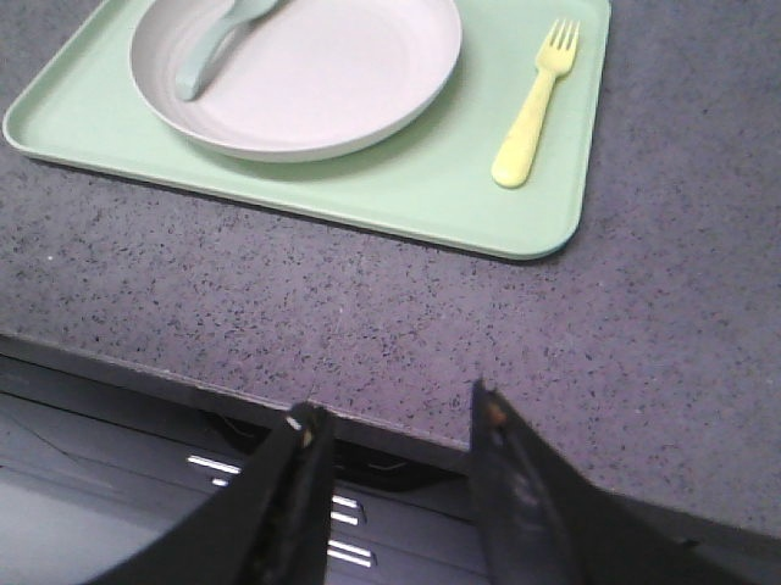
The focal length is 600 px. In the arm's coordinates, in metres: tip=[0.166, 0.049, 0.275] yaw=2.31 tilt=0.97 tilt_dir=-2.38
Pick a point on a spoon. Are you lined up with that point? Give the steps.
Spoon: at (201, 55)
Going straight down, the gripper lands at: (421, 584)
Gap right in the picture ≈ -0.135 m
Gap up in the picture ≈ 0.326 m
Picture right, in the arm's axes = (cos(yaw), sin(yaw)) = (cos(2.31), sin(2.31)) = (-0.674, 0.739)
Picture up, in the arm's axes = (-sin(yaw), cos(yaw)) = (-0.739, -0.674)
Move = gap right * picture right + gap up * picture up = -0.135 * (-0.674, 0.739) + 0.326 * (-0.739, -0.674) = (-0.150, -0.319) m
New position = tip + move = (0.166, 0.049) + (-0.150, -0.319) = (0.016, -0.270) m
Distance to move = sqrt((-0.150)^2 + (-0.319)^2) = 0.353 m
Lined up (within 0.02 m)? 0.353 >= 0.02, so no
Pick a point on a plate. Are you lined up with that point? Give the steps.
Plate: at (315, 82)
Going straight down, the gripper lands at: (421, 584)
Gap right in the picture ≈ -0.059 m
Gap up in the picture ≈ 0.317 m
Picture right, in the arm's axes = (cos(yaw), sin(yaw)) = (cos(2.31), sin(2.31)) = (-0.674, 0.739)
Picture up, in the arm's axes = (-sin(yaw), cos(yaw)) = (-0.739, -0.674)
Move = gap right * picture right + gap up * picture up = -0.059 * (-0.674, 0.739) + 0.317 * (-0.739, -0.674) = (-0.194, -0.257) m
New position = tip + move = (0.166, 0.049) + (-0.194, -0.257) = (-0.028, -0.208) m
Distance to move = sqrt((-0.194)^2 + (-0.257)^2) = 0.322 m
Lined up (within 0.02 m)? 0.322 >= 0.02, so no
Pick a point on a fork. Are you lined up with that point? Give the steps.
Fork: at (510, 167)
Going straight down, the gripper lands at: (421, 584)
Gap right in the picture ≈ 0.065 m
Gap up in the picture ≈ 0.227 m
Picture right, in the arm's axes = (cos(yaw), sin(yaw)) = (cos(2.31), sin(2.31)) = (-0.674, 0.739)
Picture up, in the arm's axes = (-sin(yaw), cos(yaw)) = (-0.739, -0.674)
Move = gap right * picture right + gap up * picture up = 0.065 * (-0.674, 0.739) + 0.227 * (-0.739, -0.674) = (-0.212, -0.105) m
New position = tip + move = (0.166, 0.049) + (-0.212, -0.105) = (-0.046, -0.056) m
Distance to move = sqrt((-0.212)^2 + (-0.105)^2) = 0.237 m
Lined up (within 0.02 m)? 0.237 >= 0.02, so no
